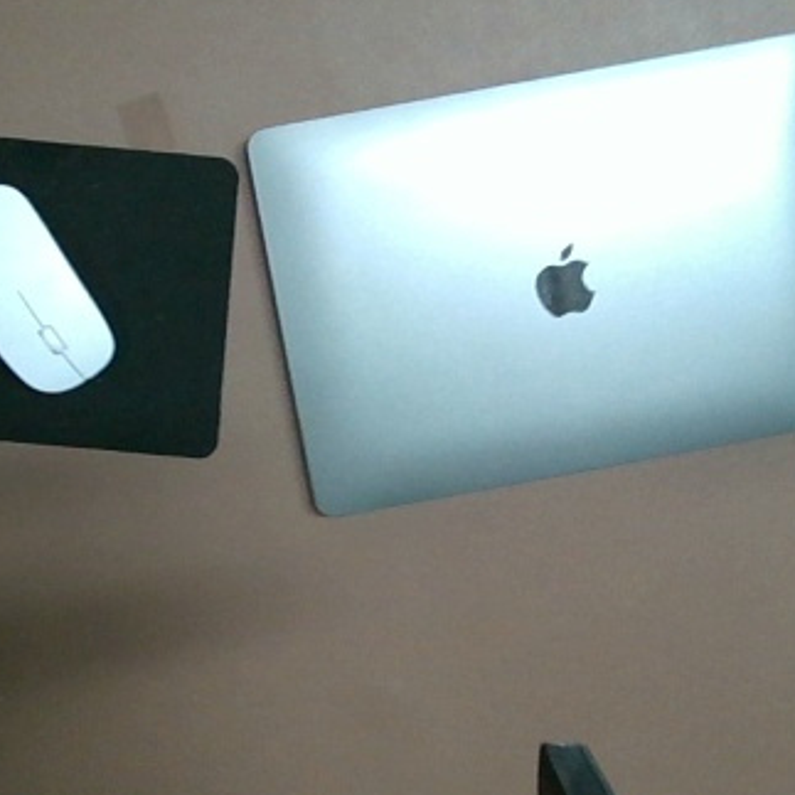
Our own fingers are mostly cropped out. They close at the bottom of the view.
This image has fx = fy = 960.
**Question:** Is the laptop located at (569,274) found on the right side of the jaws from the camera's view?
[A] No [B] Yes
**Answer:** B

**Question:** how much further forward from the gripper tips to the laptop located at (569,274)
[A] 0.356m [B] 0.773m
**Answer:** A

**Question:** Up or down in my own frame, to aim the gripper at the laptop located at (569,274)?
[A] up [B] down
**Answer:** A

